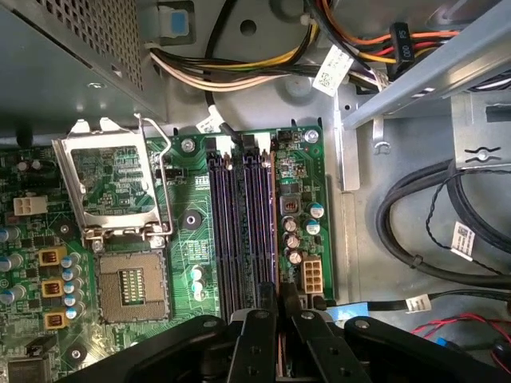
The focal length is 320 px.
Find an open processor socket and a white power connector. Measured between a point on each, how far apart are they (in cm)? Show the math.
Open processor socket: at (131, 283), depth ≈ 18.5 cm
White power connector: at (310, 278), depth ≈ 17.8 cm
Difference across the image ≈ 10.5 cm
Depth difference = 18.5 − 17.8 = 0.7 cm
Straight-line distance = √(difference across the image² + depth difference²) = √(10.5² + 0.7²) = 10.5 cm
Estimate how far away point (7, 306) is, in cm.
18.6
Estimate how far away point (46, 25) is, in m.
0.079
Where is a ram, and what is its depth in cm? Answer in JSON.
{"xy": [275, 239], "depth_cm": 17.5}
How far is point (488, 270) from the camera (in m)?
0.195
